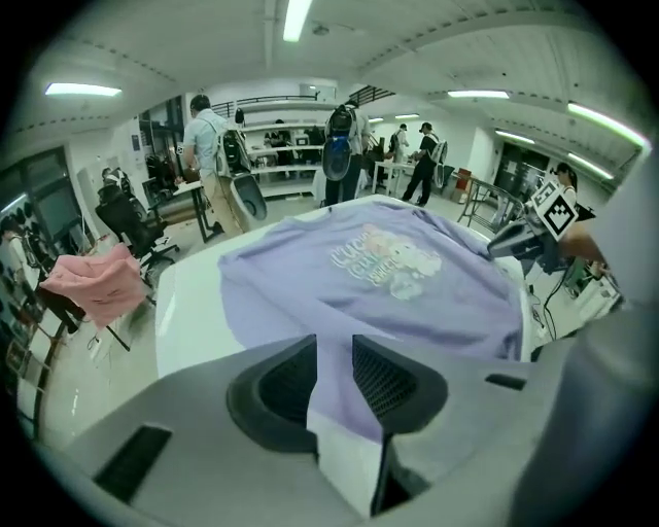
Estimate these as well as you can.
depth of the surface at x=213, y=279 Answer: about 238 mm
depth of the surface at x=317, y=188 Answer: about 2265 mm
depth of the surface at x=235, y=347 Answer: about 154 mm
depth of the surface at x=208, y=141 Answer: about 794 mm
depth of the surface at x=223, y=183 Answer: about 1006 mm
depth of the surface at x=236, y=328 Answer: about 173 mm
